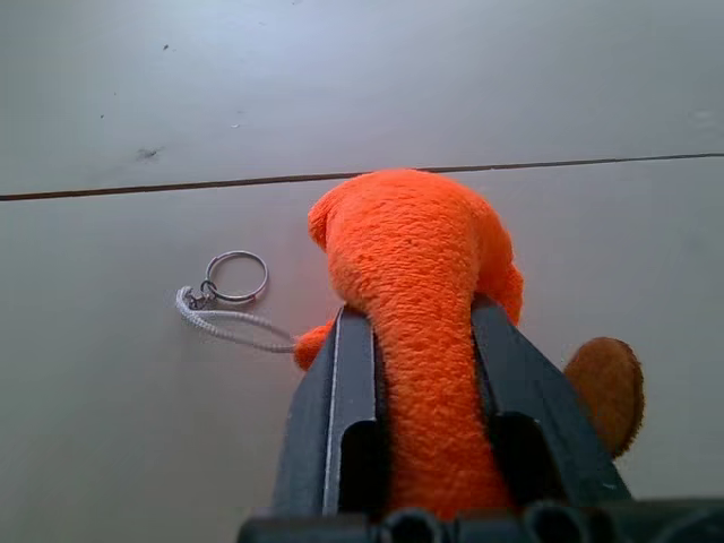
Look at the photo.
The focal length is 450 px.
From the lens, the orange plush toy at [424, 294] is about 75 mm away.
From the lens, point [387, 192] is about 93 mm away.
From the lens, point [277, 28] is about 198 mm away.
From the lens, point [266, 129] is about 163 mm away.
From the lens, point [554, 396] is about 63 mm away.
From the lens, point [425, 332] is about 70 mm away.
